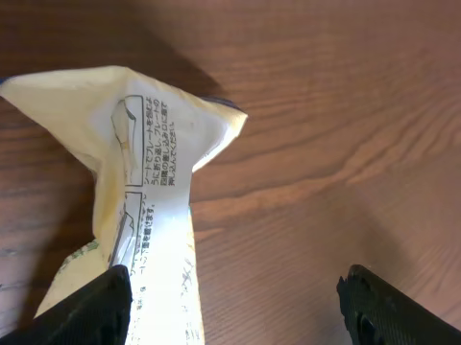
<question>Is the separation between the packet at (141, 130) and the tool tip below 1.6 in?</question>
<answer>No.</answer>
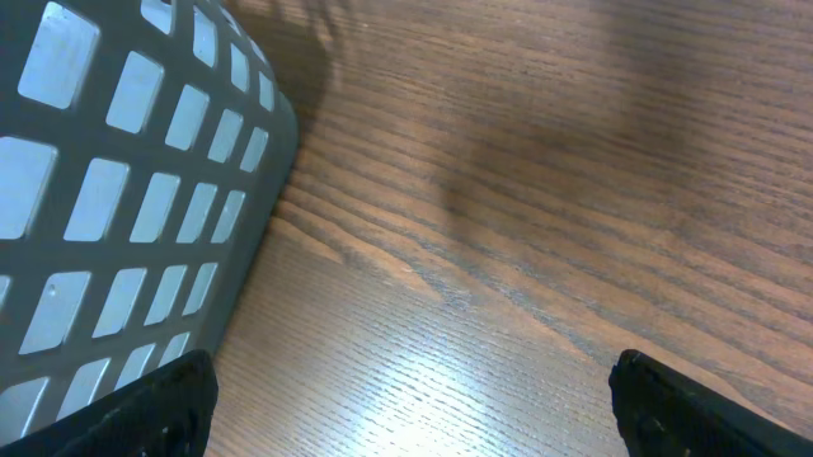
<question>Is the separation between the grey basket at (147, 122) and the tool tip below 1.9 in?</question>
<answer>No.</answer>
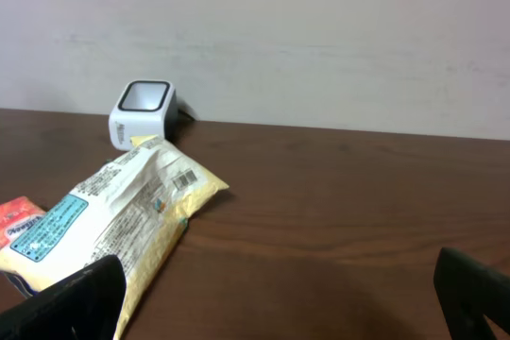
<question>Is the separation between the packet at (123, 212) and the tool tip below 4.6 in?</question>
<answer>No.</answer>
